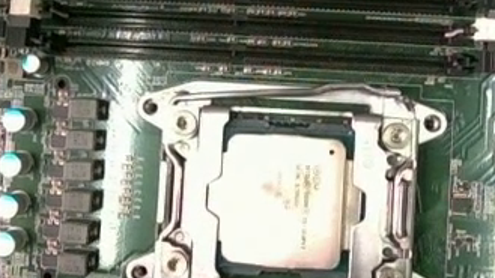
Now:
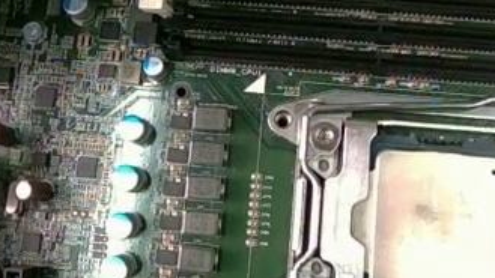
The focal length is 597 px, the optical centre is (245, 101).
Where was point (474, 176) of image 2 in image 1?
[315, 155]
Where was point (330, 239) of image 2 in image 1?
[189, 212]
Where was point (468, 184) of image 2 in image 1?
[309, 162]
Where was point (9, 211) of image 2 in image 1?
out of view
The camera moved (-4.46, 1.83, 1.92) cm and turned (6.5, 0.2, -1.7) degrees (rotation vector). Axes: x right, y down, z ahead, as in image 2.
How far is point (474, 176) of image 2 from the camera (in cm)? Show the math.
Same point in image 1: (315, 155)
Lens distortion: small
With the camera's turn undone = (315, 155) rotated by (-6.5, -0.2, 1.7) degrees = (311, 226)
Disparity in x = 311 - 474 = -163 px
Pixels from centre = 311 - 245 = 66 px
Depth = (focal length · move right - pixels from centre · move ahead) / disparity = (597 · (-4.46) - 66 · 1.92) / (-163) = (-2662.62 - 126.72) / (-163) = -2789.34 / (-163) = 17.1 cm
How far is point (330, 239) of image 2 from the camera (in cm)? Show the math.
Same point in image 1: (189, 212)
Lens distortion: small
With the camera's turn undone = (189, 212) rotated by (-6.5, -0.2, 1.7) degrees = (181, 282)
Disparity in x = 181 - 330 = -149 px
Pixels from centre = 181 - 245 = -64 px
Depth = (focal length · move right - pixels from centre · move ahead) / disparity = (597 · (-4.46) - (-64) · 1.92) / (-149) = (-2662.62 - (-122.88)) / (-149) = -2539.74 / (-149) = 17.0 cm
